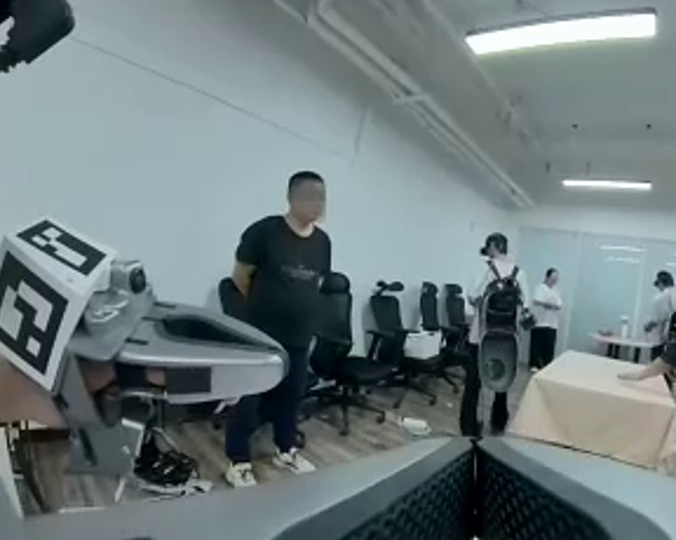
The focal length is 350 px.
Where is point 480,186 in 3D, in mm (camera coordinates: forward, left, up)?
(4890, -2026, 1262)

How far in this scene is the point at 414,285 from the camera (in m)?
4.113

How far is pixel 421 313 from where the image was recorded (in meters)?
4.105

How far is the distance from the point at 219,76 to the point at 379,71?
1.244m

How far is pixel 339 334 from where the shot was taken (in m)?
3.118

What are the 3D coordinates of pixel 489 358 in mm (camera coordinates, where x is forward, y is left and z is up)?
(2408, -1076, -664)

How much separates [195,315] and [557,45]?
152.80 inches

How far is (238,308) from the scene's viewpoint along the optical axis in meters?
2.467

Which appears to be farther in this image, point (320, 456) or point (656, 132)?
point (656, 132)

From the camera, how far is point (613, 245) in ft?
14.435

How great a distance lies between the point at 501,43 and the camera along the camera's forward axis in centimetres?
191.7

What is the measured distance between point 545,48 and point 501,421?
3.710 meters

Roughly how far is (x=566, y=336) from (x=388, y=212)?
3.666 meters

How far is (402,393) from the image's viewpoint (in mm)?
3548

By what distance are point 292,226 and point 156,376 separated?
1.720 metres

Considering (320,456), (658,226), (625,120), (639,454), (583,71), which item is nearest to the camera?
(639,454)

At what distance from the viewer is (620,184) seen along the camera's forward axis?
351.3 cm

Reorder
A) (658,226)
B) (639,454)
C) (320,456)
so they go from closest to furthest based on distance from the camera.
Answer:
1. (639,454)
2. (320,456)
3. (658,226)

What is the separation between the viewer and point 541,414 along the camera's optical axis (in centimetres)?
168.9

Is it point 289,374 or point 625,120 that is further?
point 625,120

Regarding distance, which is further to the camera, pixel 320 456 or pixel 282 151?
pixel 282 151

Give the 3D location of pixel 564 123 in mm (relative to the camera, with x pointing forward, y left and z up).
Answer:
(4005, -2974, 2114)

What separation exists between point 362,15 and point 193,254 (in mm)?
2442
